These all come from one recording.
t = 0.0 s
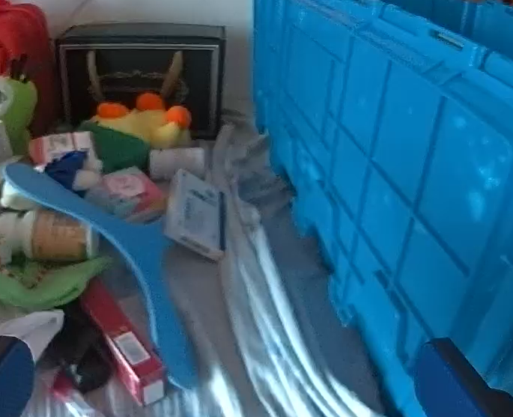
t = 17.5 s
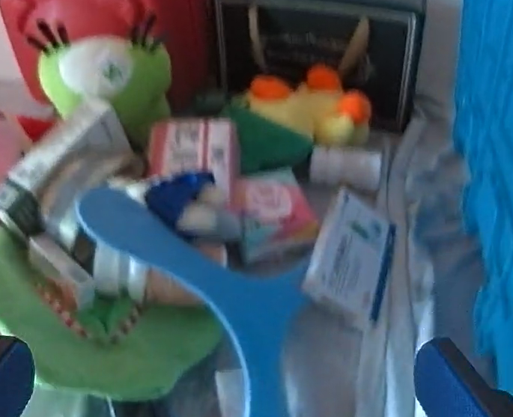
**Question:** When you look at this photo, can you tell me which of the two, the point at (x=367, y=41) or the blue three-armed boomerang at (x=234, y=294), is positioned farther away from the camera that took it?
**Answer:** The point at (x=367, y=41)

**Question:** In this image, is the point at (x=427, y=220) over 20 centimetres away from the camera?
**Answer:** Yes

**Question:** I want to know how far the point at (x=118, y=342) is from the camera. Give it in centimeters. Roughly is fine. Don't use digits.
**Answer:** Thirty-two centimetres

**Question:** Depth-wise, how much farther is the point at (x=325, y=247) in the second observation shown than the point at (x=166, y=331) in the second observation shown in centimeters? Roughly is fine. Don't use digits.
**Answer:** Six centimetres

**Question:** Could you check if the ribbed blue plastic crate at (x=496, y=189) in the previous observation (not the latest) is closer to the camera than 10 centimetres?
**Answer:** No

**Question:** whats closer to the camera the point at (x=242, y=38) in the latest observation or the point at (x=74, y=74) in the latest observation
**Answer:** The point at (x=74, y=74) in the latest observation

